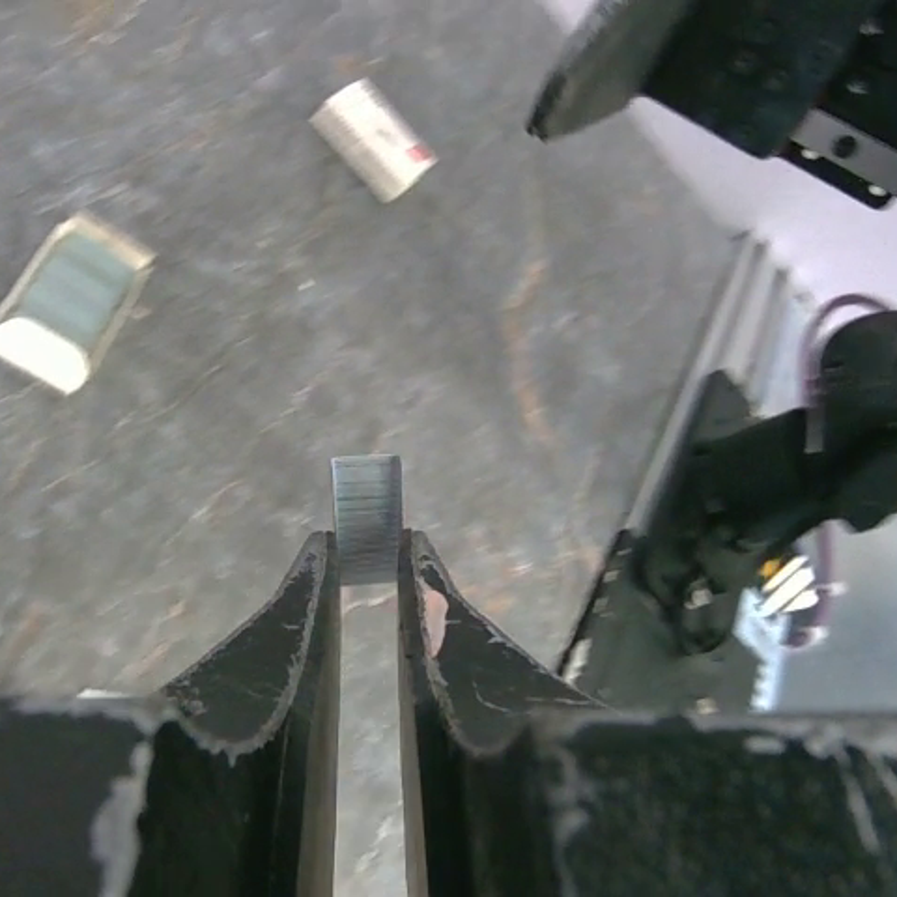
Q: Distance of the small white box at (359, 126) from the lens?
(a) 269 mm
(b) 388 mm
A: (b) 388 mm
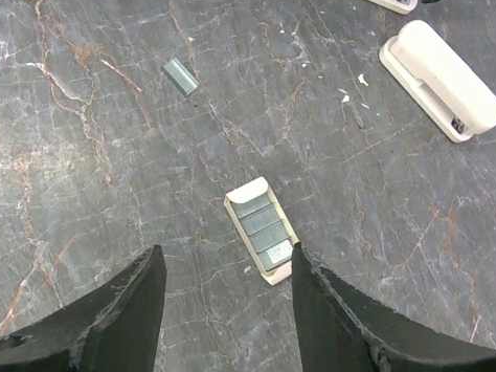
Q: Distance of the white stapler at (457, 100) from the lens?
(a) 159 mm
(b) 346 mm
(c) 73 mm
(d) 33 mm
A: (b) 346 mm
